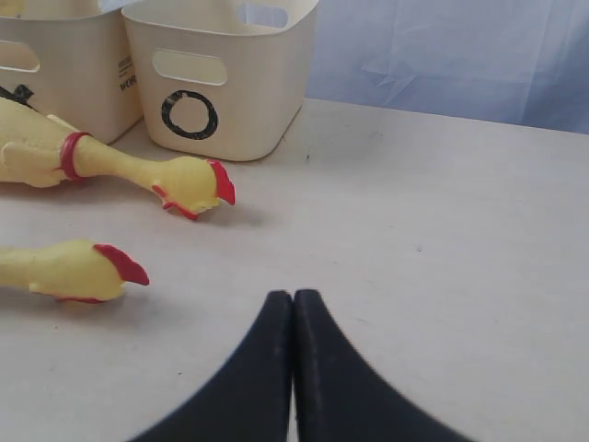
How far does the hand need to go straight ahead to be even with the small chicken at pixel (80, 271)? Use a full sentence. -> For the fingertips to be even with the small chicken at pixel (80, 271), the arm must advance 16.4 centimetres.
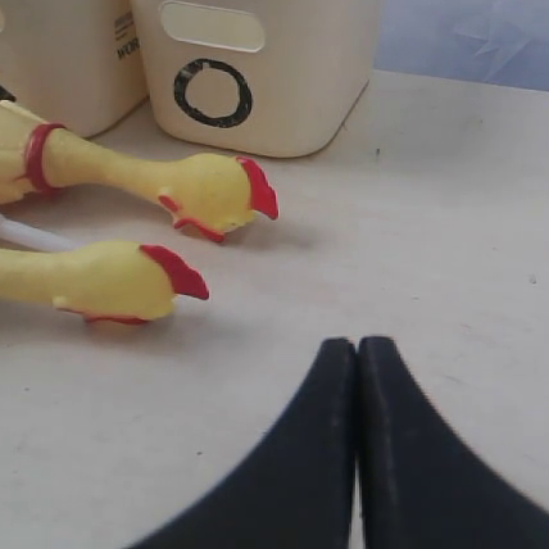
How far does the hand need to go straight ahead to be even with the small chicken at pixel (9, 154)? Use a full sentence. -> For the fingertips to be even with the small chicken at pixel (9, 154), the arm must advance 30.2 centimetres.
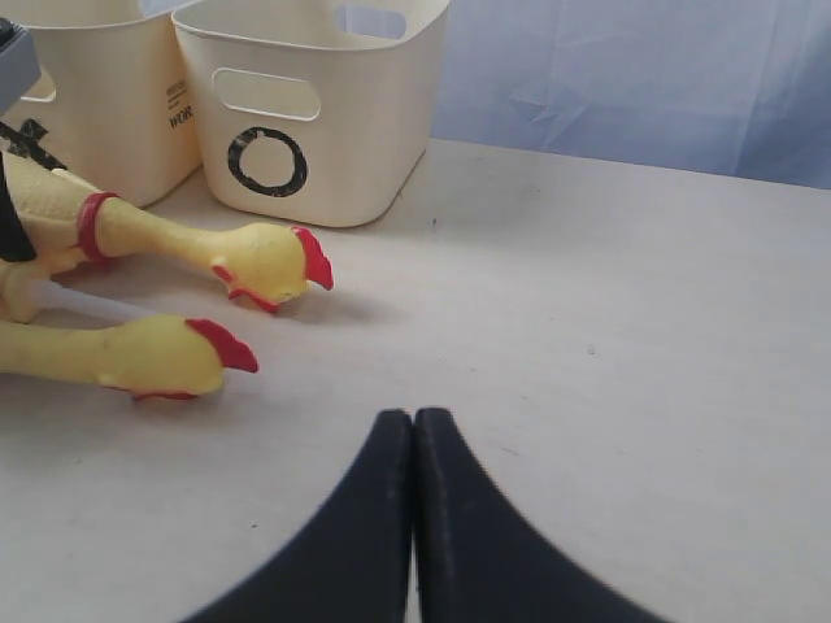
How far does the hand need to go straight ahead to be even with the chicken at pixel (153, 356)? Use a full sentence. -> For the fingertips to be even with the chicken at pixel (153, 356), the arm must advance 18.4 centimetres.
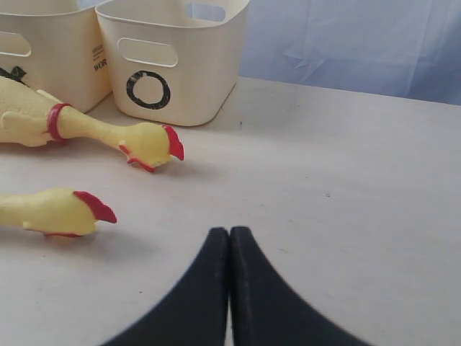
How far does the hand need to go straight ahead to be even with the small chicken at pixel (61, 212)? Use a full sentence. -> For the fingertips to be even with the small chicken at pixel (61, 212), the arm must advance 16.4 centimetres.
